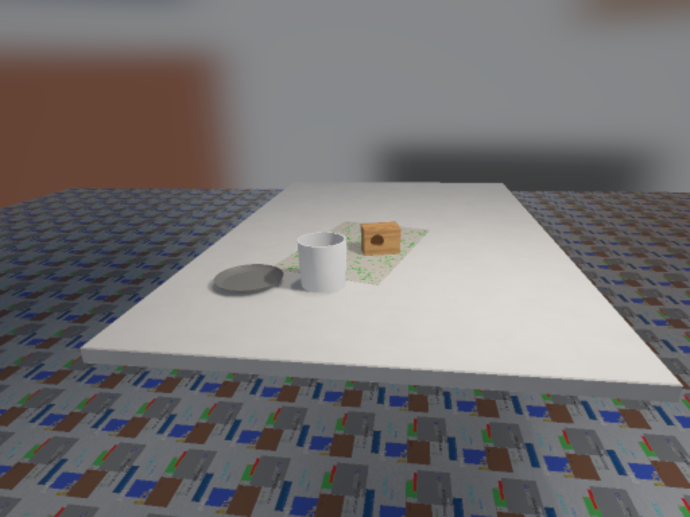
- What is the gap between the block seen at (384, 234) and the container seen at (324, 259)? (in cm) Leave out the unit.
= 13.6
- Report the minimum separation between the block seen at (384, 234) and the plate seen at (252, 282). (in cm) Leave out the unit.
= 21.3
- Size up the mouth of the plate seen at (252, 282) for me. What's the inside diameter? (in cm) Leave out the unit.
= 13.9
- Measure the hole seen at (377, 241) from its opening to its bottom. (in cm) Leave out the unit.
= 2.3
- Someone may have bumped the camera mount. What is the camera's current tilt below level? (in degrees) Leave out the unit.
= 20
